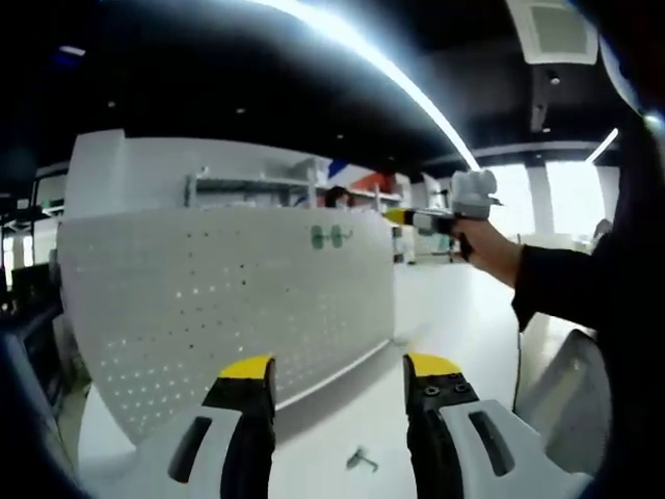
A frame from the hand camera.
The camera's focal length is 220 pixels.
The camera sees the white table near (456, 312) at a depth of 73 centimeters.
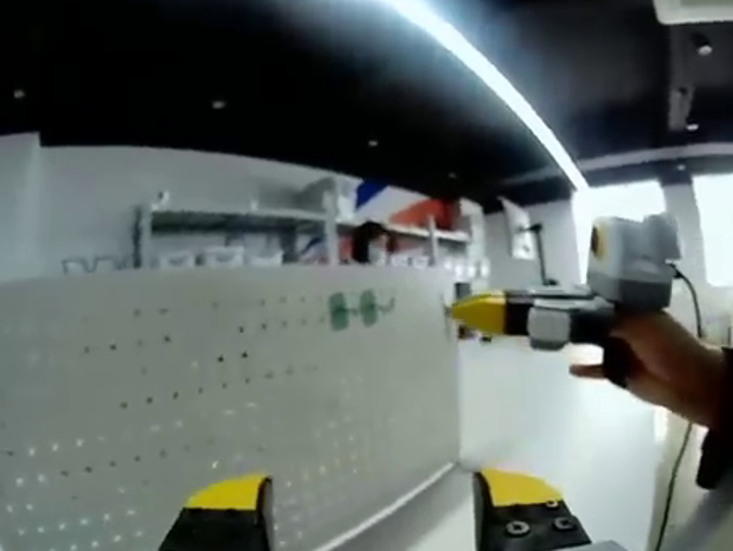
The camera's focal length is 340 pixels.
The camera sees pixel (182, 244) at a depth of 244 centimeters.
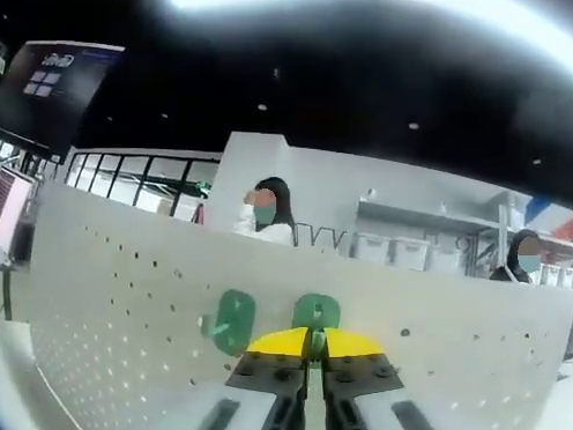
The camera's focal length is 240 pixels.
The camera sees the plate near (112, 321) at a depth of 17 centimeters.
